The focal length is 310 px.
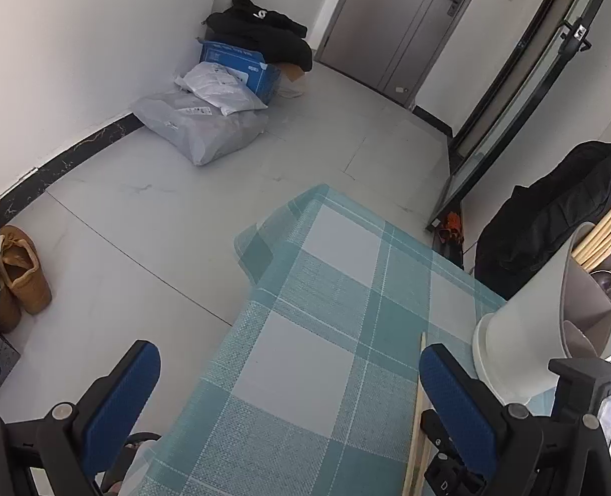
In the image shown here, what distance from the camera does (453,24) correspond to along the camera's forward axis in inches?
62.23

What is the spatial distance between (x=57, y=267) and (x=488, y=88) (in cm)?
258.1

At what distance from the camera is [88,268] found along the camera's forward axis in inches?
22.82

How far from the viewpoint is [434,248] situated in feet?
3.538

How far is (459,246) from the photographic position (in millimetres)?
1052

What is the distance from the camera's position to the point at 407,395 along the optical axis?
22.1 centimetres

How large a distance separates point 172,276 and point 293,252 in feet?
1.616

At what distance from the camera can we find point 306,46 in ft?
3.857

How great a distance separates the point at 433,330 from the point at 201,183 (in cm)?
78.4

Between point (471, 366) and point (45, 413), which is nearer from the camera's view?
point (471, 366)

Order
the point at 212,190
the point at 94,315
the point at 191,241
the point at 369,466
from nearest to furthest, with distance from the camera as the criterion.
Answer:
1. the point at 369,466
2. the point at 94,315
3. the point at 191,241
4. the point at 212,190

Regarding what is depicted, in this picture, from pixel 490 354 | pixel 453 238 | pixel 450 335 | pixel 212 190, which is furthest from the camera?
pixel 453 238

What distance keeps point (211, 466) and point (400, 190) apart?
1275mm

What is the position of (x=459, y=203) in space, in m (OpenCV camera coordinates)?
(0.710, -0.209, 1.288)

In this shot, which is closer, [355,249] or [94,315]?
[355,249]

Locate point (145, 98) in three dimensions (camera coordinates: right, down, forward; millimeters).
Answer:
(-531, -518, 857)

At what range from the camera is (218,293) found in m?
0.676

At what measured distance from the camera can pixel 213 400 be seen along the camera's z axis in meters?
0.167

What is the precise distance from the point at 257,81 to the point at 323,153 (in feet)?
1.303

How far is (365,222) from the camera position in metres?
0.335

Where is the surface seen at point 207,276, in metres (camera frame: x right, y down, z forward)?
(-0.227, 0.066, 0.694)

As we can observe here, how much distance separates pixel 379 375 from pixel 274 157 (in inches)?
38.18

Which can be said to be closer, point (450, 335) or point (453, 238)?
point (450, 335)
